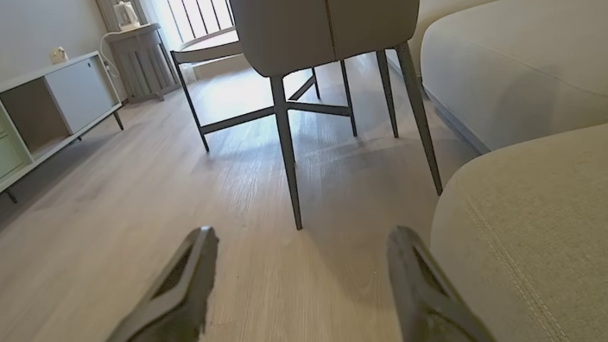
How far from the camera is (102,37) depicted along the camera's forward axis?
137.20 inches

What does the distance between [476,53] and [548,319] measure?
35.13 inches

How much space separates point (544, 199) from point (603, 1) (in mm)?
895

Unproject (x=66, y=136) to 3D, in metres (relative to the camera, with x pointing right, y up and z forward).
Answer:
(-1.221, 0.176, 2.169)

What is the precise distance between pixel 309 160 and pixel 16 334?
980 mm

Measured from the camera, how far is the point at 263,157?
1666mm

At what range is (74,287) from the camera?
1.160 meters

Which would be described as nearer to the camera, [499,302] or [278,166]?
[499,302]

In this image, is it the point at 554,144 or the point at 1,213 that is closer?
the point at 554,144

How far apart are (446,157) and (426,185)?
0.162 meters

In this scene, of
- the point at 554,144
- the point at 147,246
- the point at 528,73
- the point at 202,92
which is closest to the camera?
the point at 554,144

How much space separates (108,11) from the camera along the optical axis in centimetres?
355.0

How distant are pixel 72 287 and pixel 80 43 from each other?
259.8cm

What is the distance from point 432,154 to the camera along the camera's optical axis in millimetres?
1080

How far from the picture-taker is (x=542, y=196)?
1.323 ft

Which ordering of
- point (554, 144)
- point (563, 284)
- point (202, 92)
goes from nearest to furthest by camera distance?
point (563, 284), point (554, 144), point (202, 92)

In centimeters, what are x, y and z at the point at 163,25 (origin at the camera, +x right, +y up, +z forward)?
(-122.6, 127.4, 369.2)

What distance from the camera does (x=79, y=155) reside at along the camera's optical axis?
2.460m

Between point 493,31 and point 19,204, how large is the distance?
6.763 feet

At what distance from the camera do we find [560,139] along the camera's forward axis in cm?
49.2

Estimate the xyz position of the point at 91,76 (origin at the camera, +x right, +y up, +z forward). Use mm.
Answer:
(-1250, 559, 2484)

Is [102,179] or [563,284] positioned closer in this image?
[563,284]

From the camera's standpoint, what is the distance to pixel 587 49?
2.477 ft
